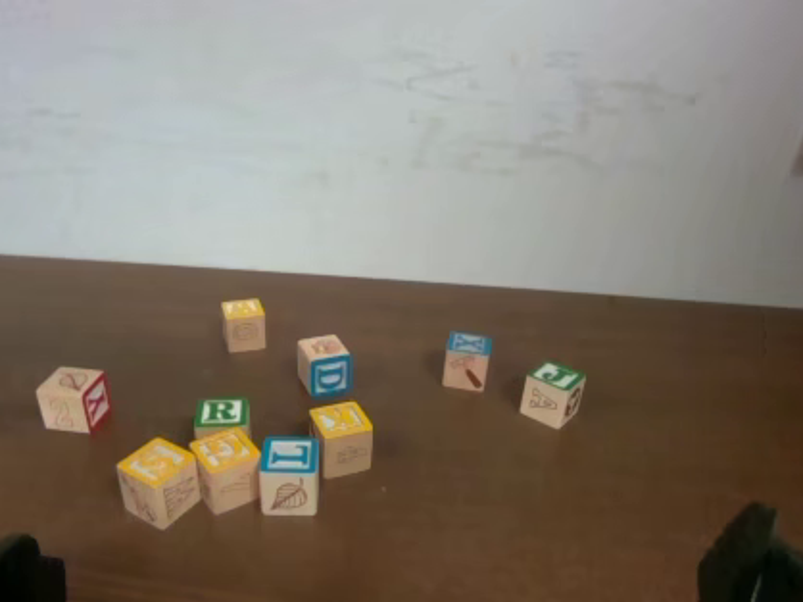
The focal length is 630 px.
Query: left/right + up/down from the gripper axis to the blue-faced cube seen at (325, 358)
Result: Move the gripper 0.8 inches to the left and 4.7 inches down.
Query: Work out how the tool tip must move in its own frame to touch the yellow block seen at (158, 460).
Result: The hand-frame displacement from the fingertips to the yellow block seen at (158, 460) is 4.1 inches to the left, 4.9 inches down and 8.0 inches forward.
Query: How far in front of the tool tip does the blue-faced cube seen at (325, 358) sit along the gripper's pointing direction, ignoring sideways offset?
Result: Still 12.7 inches.
